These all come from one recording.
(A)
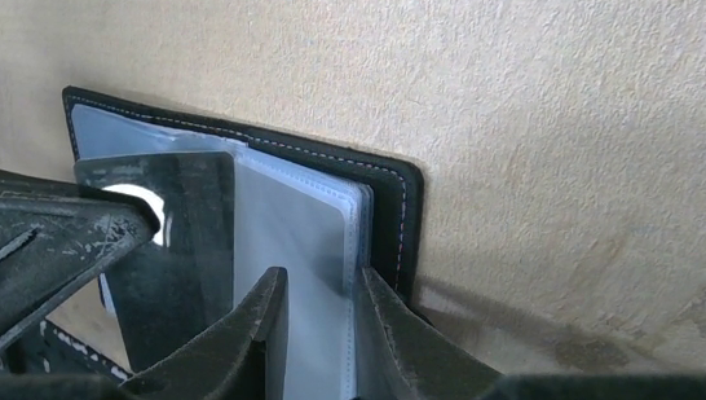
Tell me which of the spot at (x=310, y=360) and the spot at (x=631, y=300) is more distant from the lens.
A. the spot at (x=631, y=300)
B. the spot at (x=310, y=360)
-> B
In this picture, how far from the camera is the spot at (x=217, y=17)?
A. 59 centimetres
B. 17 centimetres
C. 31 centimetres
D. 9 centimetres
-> B
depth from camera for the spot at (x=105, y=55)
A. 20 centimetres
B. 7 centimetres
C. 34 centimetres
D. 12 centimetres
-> A
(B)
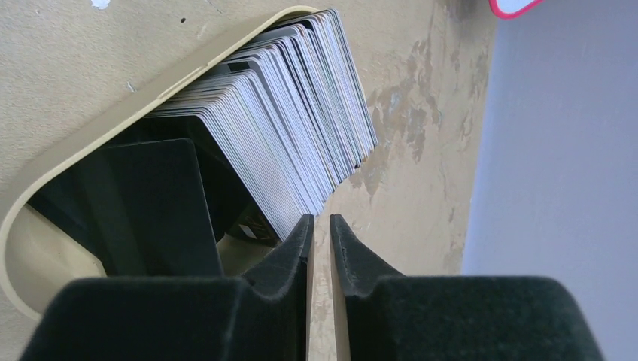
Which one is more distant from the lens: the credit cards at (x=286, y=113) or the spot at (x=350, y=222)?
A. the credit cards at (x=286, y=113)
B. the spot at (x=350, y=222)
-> B
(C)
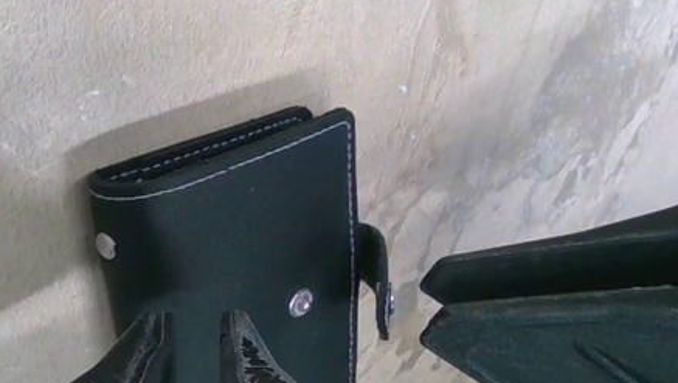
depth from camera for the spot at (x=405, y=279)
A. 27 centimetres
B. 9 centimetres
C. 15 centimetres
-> A
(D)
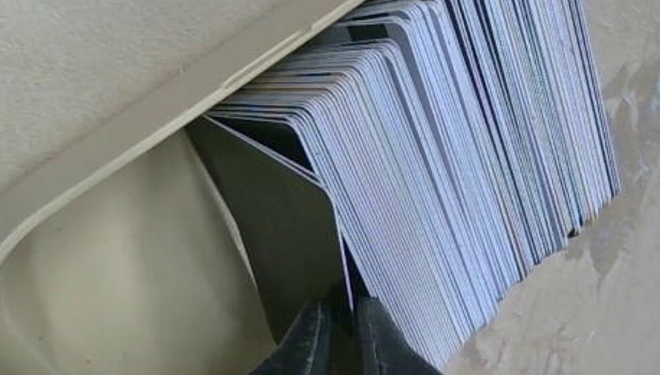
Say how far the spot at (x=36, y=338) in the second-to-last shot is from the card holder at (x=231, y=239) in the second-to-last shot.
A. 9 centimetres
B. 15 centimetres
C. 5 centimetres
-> C
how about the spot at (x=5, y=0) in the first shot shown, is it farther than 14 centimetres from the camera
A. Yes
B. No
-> A
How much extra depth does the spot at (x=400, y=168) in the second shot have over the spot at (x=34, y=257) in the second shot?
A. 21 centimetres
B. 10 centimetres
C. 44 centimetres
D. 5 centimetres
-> A
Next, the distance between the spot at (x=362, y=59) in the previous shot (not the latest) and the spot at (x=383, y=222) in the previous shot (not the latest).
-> 6 centimetres
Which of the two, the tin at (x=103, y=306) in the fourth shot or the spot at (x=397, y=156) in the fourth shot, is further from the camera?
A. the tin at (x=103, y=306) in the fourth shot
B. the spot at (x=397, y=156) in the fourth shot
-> A
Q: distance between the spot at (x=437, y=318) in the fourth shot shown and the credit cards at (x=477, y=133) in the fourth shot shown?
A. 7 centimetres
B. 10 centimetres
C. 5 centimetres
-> C
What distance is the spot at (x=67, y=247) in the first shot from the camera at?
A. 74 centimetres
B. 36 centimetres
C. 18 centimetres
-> C
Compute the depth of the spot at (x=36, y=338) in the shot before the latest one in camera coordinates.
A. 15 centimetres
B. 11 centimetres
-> A
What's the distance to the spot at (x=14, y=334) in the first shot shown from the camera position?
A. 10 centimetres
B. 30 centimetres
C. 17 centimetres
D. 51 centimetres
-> C
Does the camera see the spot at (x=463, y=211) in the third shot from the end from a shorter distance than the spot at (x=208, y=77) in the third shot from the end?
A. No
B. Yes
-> A
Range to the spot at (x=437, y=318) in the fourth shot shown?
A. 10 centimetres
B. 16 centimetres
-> B
